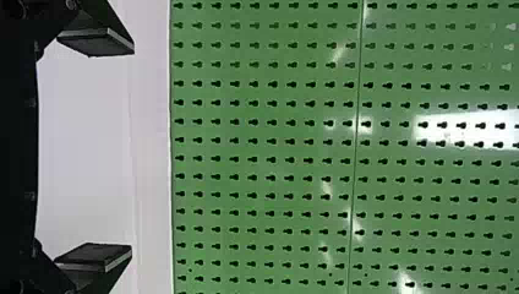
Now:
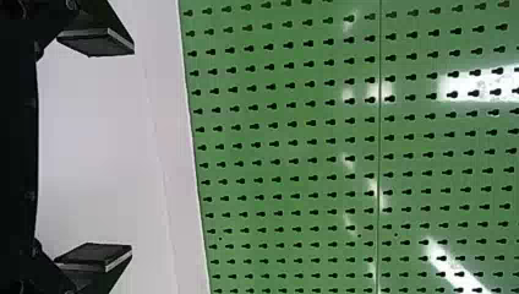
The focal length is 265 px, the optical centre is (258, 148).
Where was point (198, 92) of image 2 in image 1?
[181, 102]
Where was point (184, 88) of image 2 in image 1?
[167, 97]
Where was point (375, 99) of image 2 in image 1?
[352, 123]
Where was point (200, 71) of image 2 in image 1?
[184, 81]
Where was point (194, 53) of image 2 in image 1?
[180, 63]
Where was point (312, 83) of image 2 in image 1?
[294, 103]
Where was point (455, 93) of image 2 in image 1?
[426, 123]
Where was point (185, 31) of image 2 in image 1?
[174, 41]
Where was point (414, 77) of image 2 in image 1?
[389, 105]
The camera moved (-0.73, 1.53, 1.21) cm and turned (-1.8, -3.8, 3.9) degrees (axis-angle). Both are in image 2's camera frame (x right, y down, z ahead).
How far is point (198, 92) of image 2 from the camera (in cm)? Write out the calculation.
Same point in image 1: (181, 102)
Lens distortion: small
With the camera's turn undone = (181, 102) rotated by (1.8, 3.8, -3.9) degrees = (196, 99)
Parallax in y = 99 - 92 = 7 px, too small to triangulate
Depth by eye ≈ 64.9 cm
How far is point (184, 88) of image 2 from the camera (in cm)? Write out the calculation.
Same point in image 1: (167, 97)
Lens distortion: small
With the camera's turn undone = (167, 97) rotated by (1.8, 3.8, -3.9) degrees = (182, 95)
Parallax in y = 95 - 88 = 7 px, too small to triangulate
Depth by eye ≈ 63.8 cm
